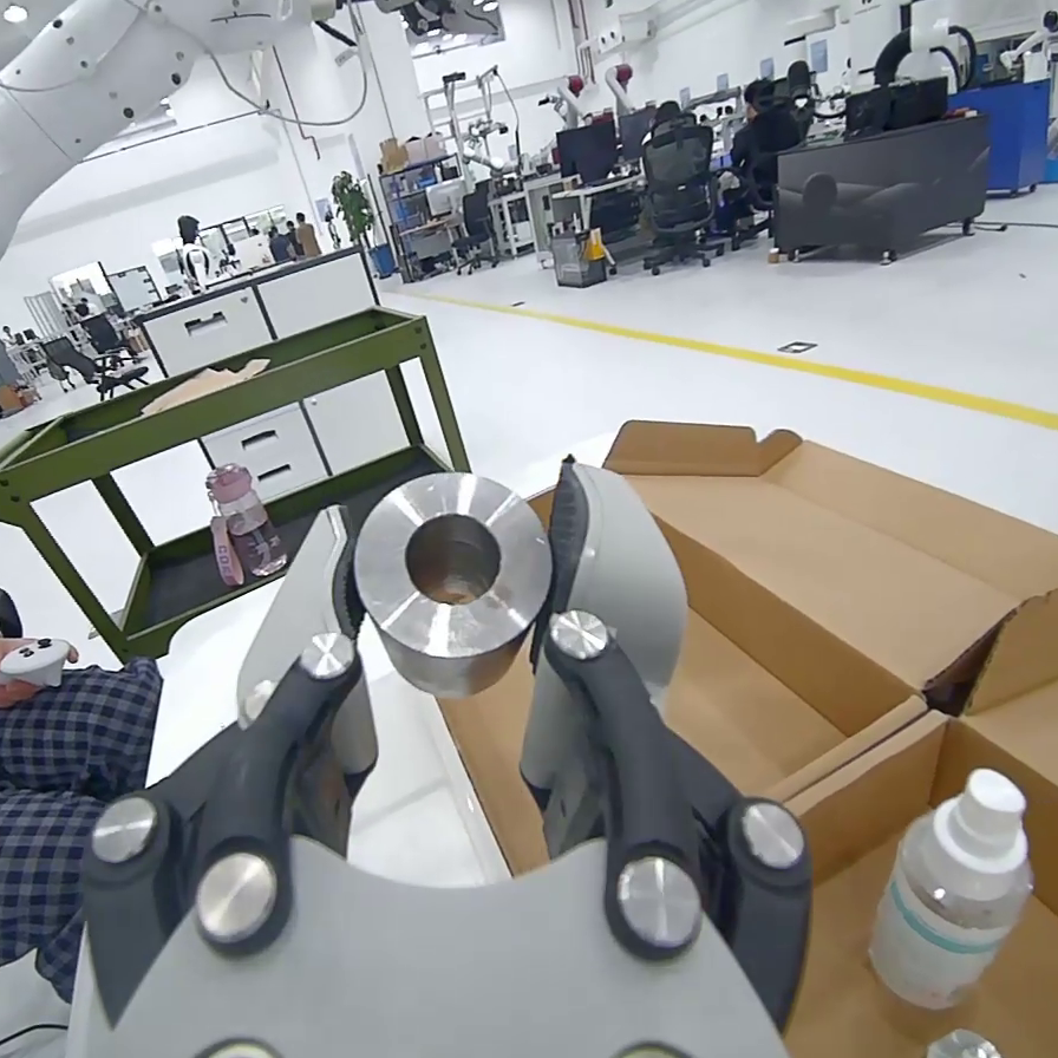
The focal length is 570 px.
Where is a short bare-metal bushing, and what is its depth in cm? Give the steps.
Location: (452, 557)
Opposite edges: (374, 621), (545, 534)
Size in pixels = sqrt((545 - 374)^2 + (621 - 534)^2) = 192 px
Real size ≈ 3.8 cm
Depth = focal length * real size / size in pixels = 570 * 3.8 / 192 = 11.3 cm
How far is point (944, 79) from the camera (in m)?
2.73
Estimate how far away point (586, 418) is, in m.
2.27
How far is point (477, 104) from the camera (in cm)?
589.4
